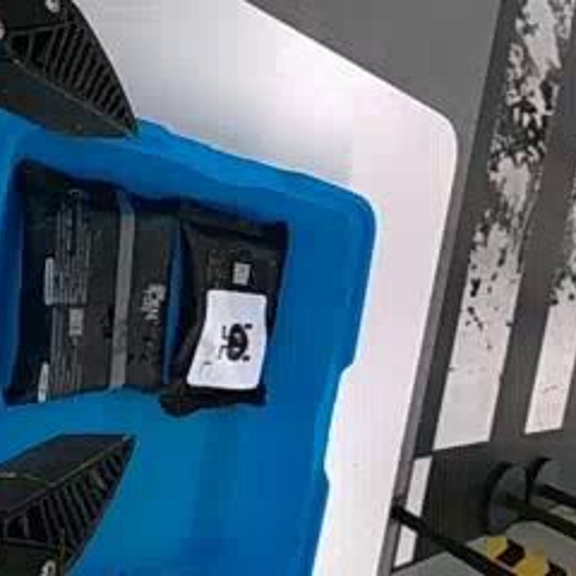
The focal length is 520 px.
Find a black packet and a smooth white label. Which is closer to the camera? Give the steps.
Black packet: pixel (99, 234), depth ≈ 28.5 cm
Smooth white label: pixel (226, 366), depth ≈ 33.9 cm
Compare the depths: 28.5 < 33.9
Answer: black packet
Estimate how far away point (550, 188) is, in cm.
223.9
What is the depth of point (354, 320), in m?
0.361
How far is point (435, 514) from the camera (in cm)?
201.9
